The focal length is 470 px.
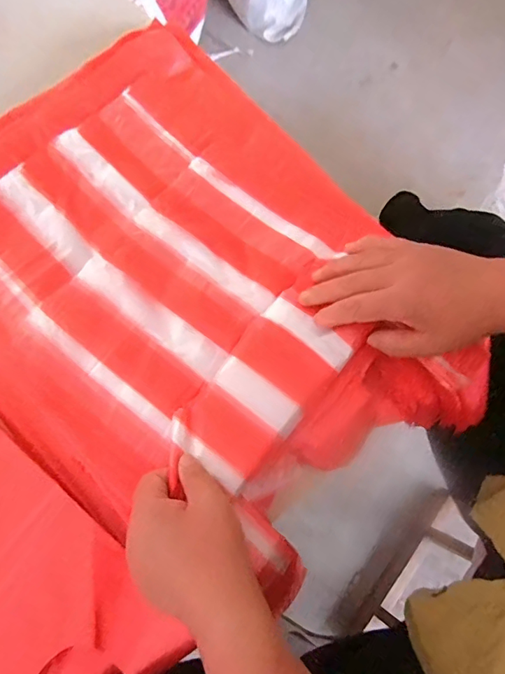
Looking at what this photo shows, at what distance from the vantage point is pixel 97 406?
0.404m

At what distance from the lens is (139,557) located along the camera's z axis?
0.307m

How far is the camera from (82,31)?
2.343 ft

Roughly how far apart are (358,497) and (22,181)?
2.334 ft

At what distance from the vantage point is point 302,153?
0.519 metres

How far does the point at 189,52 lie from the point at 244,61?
684 millimetres

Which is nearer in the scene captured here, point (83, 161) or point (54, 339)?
point (54, 339)

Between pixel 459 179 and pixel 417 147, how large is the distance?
10.9 centimetres

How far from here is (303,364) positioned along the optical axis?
0.405 metres

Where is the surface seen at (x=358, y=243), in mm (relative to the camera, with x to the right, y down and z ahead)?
(96, -80, 429)

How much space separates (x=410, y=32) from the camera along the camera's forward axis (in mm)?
1169

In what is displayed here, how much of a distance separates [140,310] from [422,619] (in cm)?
36.9

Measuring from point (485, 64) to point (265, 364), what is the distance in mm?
1178

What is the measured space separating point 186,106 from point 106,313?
0.248 meters

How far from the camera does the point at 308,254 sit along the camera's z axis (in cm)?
45.7

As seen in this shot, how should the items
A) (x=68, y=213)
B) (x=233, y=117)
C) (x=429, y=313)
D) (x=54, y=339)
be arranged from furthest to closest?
(x=233, y=117) → (x=68, y=213) → (x=54, y=339) → (x=429, y=313)

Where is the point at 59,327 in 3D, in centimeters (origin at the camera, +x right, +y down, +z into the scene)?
(-16.9, -0.4, 42.6)

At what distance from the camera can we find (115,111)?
1.719 feet

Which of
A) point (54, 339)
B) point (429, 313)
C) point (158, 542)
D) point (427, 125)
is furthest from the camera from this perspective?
point (427, 125)

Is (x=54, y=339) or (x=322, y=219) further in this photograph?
(x=322, y=219)

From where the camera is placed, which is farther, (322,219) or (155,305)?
(322,219)

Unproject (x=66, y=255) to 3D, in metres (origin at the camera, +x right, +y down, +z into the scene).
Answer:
(-0.178, -0.073, 0.476)

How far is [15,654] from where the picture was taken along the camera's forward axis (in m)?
0.358
